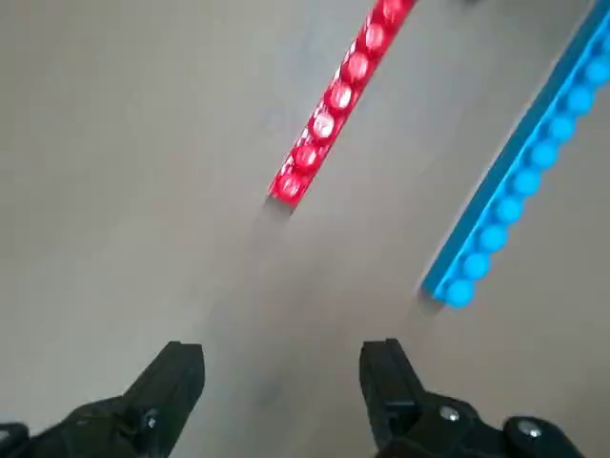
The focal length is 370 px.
Depth to the spot at pixel 267,413, please. (in mm) 401 mm.
What is the distance between the camera and the spot at pixel 256,317? (in mm) 392 mm.
How far does the camera sit from the spot at pixel 33,269? (in mm) 374 mm.
Could you figure out which of the spot at pixel 591,389 and the spot at pixel 187,38 is farther away? The spot at pixel 591,389.
